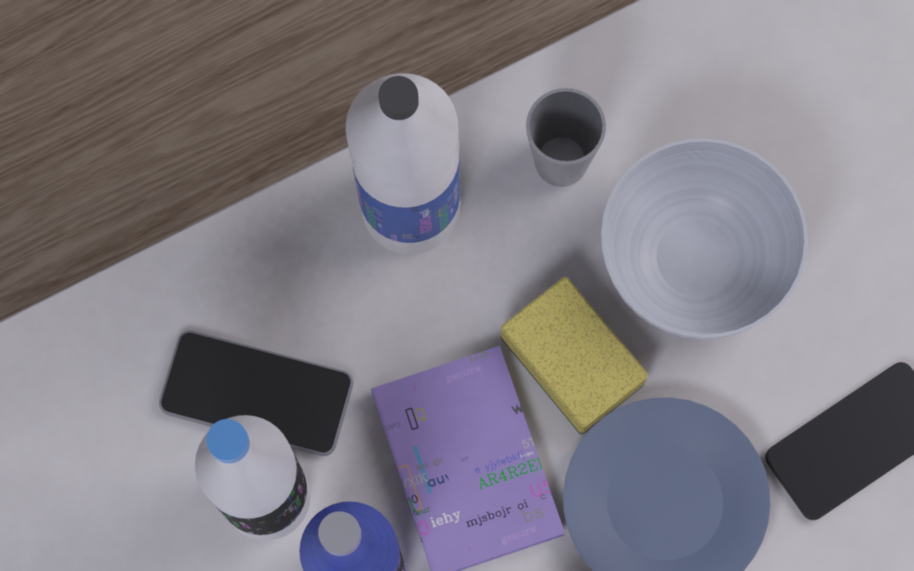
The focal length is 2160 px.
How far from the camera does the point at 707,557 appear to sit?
1.830 m

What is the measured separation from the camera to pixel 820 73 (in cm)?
193.8

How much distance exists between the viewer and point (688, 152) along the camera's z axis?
1865 millimetres

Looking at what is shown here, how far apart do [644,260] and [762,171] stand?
0.424 ft

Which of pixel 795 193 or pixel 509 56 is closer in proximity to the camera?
pixel 795 193

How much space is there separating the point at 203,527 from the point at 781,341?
0.526m

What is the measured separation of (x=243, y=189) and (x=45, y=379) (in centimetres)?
93.9

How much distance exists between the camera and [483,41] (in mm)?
2836

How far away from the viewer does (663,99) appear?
6.344 ft

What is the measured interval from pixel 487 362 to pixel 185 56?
1.111m

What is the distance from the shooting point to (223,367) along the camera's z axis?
1.872 metres

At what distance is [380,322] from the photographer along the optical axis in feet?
6.196

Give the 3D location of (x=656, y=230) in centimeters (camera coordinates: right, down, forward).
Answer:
(17.6, -4.9, 189.9)

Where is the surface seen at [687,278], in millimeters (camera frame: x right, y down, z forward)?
(202, -6, 1891)

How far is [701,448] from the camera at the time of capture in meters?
1.853

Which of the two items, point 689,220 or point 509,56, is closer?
point 689,220
